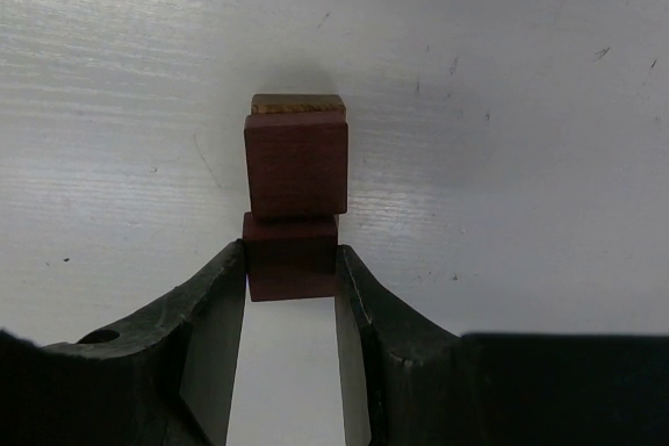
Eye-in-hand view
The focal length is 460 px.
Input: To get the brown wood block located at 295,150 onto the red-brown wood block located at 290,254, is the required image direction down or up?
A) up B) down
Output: B
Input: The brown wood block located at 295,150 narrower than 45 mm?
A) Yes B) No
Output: A
